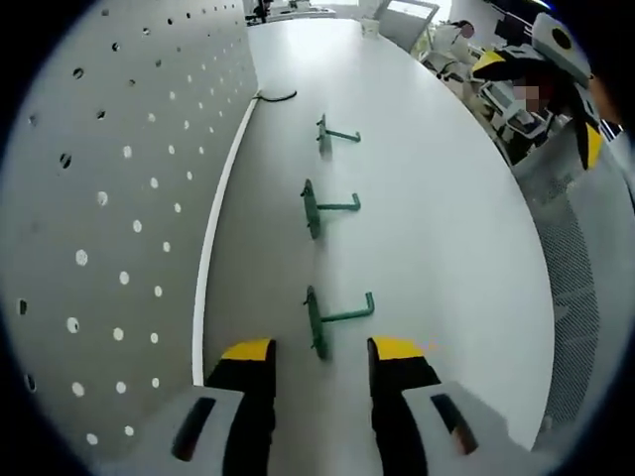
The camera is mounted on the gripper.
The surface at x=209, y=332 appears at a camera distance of 12.4 centimetres.
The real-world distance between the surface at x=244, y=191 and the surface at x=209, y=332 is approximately 11.8 centimetres.
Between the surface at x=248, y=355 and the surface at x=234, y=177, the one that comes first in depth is the surface at x=248, y=355.
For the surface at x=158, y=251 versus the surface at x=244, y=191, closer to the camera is the surface at x=158, y=251.
